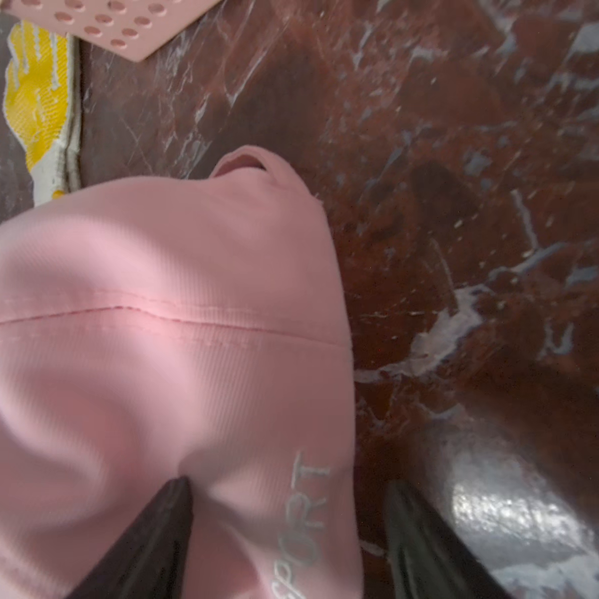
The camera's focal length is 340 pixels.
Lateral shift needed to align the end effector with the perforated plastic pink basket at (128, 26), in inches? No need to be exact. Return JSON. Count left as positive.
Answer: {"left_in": 4}
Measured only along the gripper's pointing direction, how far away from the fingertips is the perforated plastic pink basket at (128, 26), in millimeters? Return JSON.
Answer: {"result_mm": 186}
